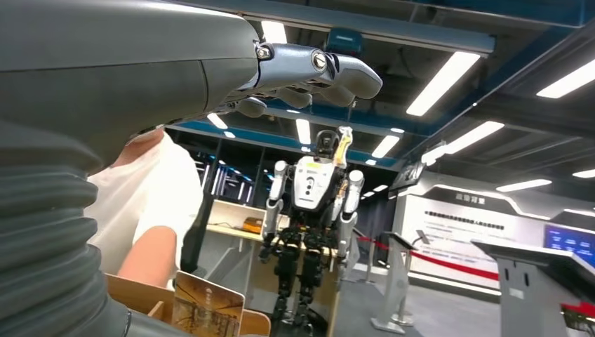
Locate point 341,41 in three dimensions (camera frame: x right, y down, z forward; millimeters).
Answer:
(336, -967, 2276)

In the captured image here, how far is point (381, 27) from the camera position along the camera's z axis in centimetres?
253.0

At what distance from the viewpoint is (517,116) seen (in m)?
3.90

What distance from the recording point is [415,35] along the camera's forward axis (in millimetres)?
2504

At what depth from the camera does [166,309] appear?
0.854 feet

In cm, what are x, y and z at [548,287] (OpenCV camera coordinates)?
(90.8, 41.9, 108.8)

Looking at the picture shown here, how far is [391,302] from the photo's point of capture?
3388 millimetres

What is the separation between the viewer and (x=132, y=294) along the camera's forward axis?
0.869 feet

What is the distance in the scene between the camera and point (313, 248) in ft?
6.94

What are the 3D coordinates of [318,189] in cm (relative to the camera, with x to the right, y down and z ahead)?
(15.1, 12.5, 211.6)

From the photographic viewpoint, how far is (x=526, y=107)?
3890mm

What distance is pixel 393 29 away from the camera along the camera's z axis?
99.40 inches
